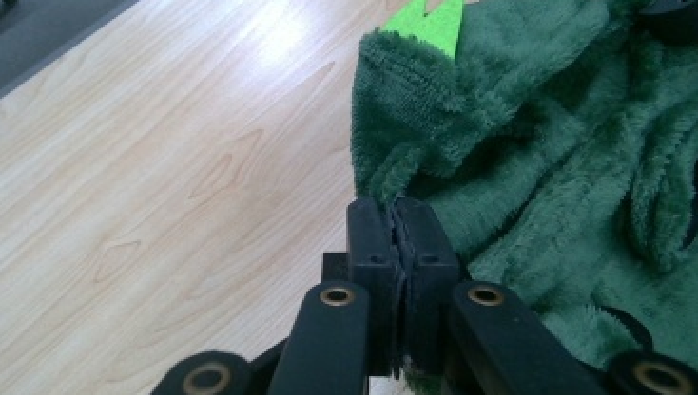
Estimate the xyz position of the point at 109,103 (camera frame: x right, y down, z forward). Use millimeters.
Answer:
(-171, -67, 292)

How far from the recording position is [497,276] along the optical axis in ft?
0.375

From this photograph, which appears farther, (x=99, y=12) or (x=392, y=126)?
(x=99, y=12)

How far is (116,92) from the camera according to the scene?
29.6 centimetres

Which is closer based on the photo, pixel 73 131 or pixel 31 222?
pixel 31 222

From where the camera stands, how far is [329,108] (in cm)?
26.7

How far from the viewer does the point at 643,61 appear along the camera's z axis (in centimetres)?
14.7

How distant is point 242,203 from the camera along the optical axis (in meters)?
0.240

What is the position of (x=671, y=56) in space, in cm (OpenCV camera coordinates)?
(11.3, -5.0, 14.7)

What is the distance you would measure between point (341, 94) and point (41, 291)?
0.212 m

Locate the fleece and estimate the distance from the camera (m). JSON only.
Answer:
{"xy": [548, 158], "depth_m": 0.145}

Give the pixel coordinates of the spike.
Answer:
(434, 15)

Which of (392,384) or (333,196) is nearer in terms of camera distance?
(392,384)

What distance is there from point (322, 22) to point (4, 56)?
4.381 ft

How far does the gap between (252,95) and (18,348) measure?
0.646 ft

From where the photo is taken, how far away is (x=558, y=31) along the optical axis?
13.0 centimetres

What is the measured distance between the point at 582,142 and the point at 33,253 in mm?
290

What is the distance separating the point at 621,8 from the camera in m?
0.141

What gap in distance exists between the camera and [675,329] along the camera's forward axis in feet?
0.474
